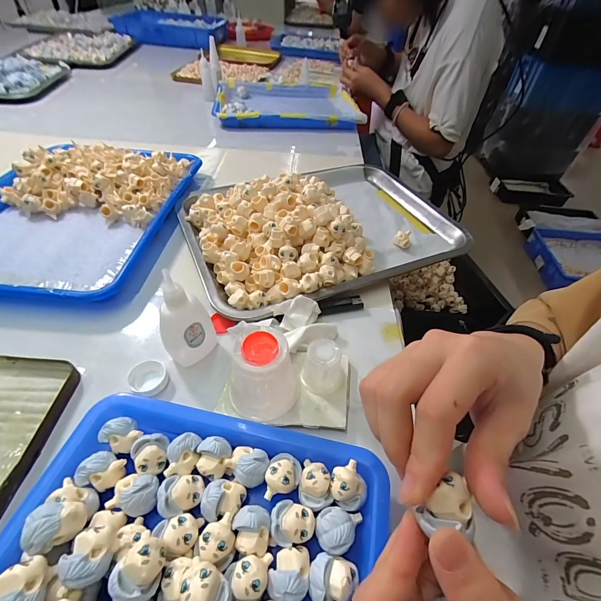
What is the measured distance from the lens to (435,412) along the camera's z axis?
0.449 ft

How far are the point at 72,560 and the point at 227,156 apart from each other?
59.3cm

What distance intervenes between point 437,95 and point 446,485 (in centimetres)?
89.7

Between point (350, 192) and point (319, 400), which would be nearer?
point (319, 400)

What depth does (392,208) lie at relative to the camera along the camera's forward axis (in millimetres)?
492

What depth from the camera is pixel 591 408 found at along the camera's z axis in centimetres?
18.2

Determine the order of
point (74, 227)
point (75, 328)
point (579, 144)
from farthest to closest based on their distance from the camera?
point (579, 144)
point (74, 227)
point (75, 328)

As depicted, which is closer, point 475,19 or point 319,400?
point 319,400

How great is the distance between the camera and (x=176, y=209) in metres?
0.428

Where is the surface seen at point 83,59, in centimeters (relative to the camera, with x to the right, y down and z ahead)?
(-58.8, -65.2, 88.7)

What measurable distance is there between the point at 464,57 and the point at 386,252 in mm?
616

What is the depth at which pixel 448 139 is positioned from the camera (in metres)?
0.803

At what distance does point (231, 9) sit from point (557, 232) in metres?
1.917

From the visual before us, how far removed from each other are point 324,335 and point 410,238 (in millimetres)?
211

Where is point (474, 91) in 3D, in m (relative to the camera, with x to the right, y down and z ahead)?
(0.425, -0.508, 0.761)

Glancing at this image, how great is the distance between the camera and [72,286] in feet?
1.122

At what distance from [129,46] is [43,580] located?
52.70 inches

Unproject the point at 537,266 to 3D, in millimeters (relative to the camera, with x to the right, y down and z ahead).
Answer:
(1209, -170, 1556)

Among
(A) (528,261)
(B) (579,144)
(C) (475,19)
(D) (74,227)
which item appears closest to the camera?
(D) (74,227)

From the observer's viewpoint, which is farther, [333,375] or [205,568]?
[333,375]

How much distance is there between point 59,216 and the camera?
1.413 feet

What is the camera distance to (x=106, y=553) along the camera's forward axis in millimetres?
165

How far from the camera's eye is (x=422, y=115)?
857 millimetres
